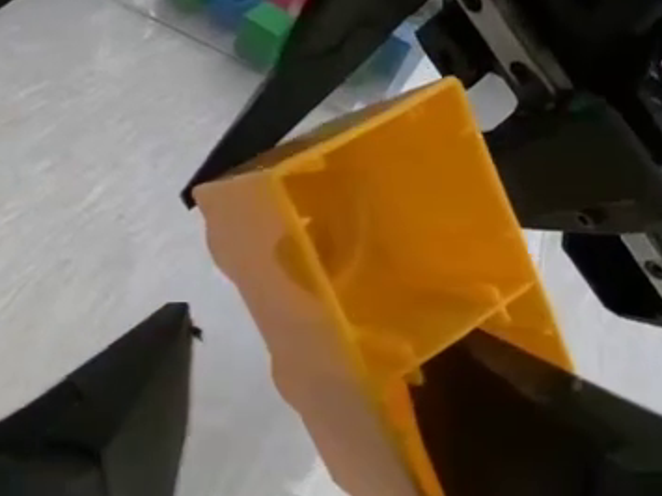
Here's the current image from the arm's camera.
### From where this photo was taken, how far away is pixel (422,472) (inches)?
Around 3.6 in.

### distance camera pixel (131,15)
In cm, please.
Estimated at 42.1 cm.

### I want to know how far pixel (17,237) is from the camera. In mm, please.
Pixel (17,237) sits about 288 mm away.

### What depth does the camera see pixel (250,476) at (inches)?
Maybe 10.3 in.

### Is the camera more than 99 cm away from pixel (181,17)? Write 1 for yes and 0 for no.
0

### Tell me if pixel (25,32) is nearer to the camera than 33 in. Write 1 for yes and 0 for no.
1

